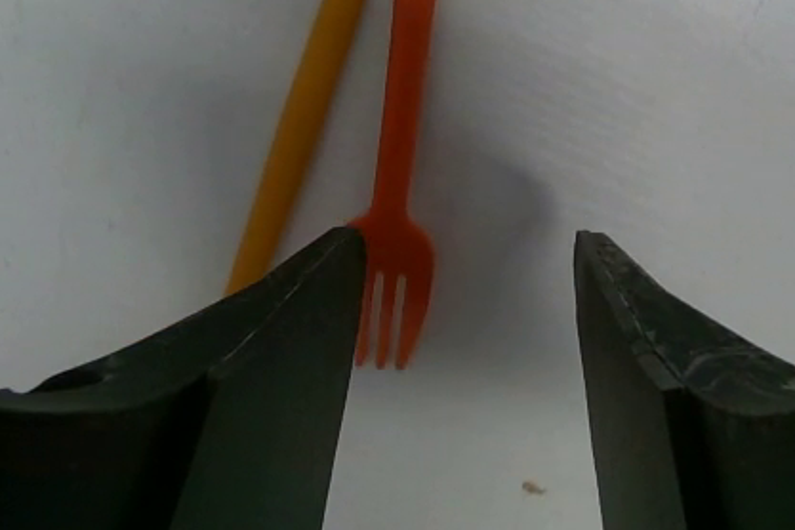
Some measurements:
Q: Ignoring left-right and up-down, how far ahead of the fingers along the gripper's axis is the orange utensil @ column 399, row 246?
A: 1.3 cm.
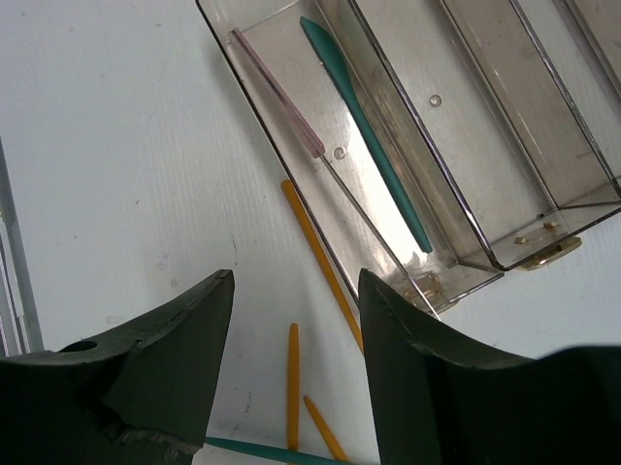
Q: Ignoring left-right and up-down, how far ahead of the fingers along the gripper's axis is the teal spoon @ column 326, row 48?
A: 19.3 cm.
